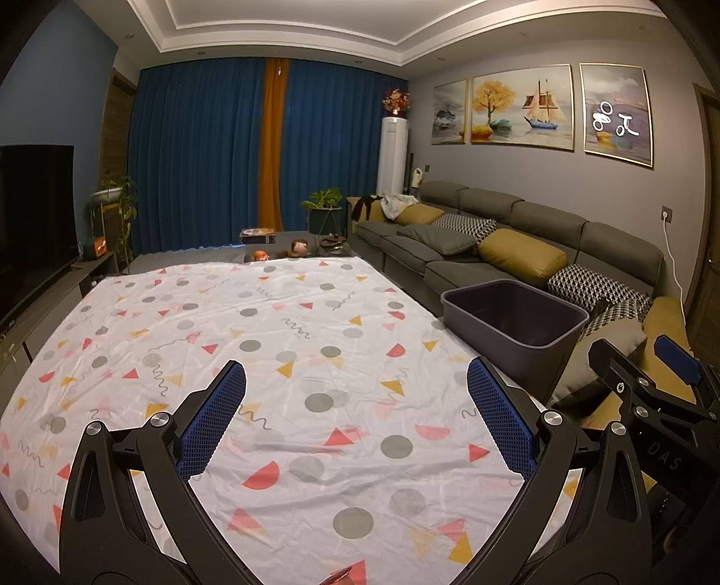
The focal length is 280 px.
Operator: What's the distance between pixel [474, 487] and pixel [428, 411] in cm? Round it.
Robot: 11
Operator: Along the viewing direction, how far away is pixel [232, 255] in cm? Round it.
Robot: 271
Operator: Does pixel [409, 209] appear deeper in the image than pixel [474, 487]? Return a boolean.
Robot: True
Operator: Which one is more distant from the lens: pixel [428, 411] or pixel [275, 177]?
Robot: pixel [275, 177]
